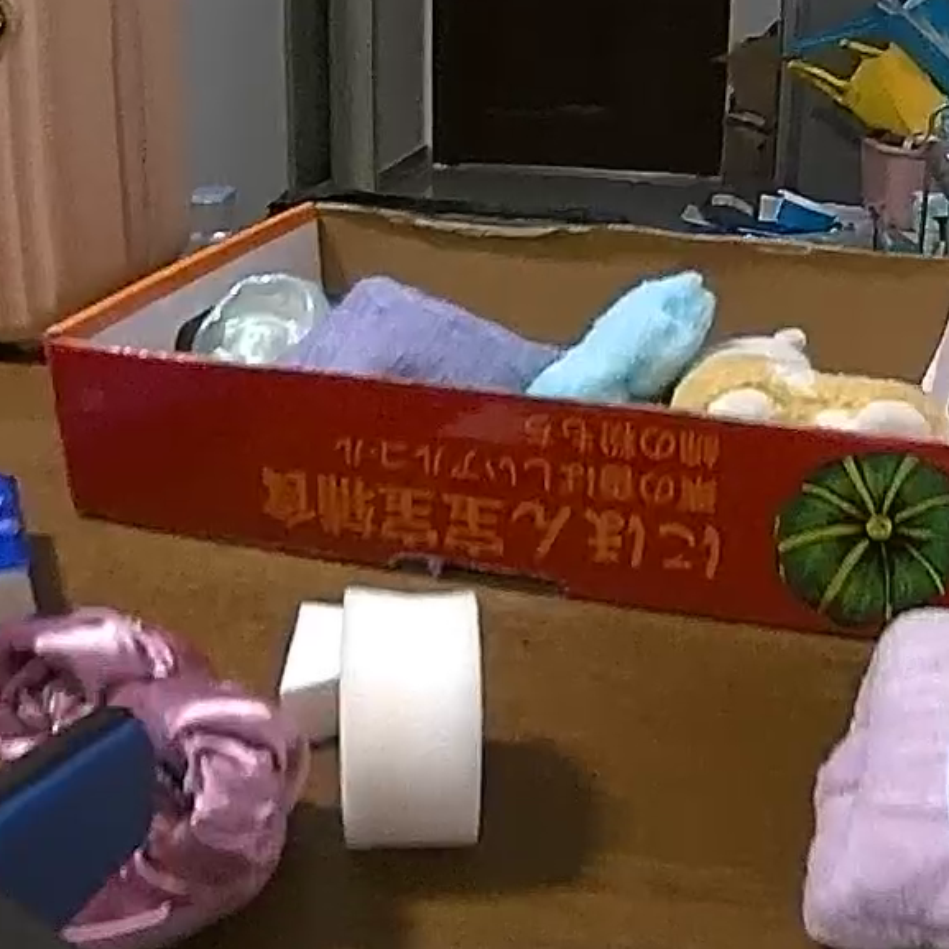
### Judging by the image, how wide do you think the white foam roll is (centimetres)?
3.0 centimetres

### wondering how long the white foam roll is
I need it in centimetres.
5.7 centimetres

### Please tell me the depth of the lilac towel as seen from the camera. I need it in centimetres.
24.1 centimetres

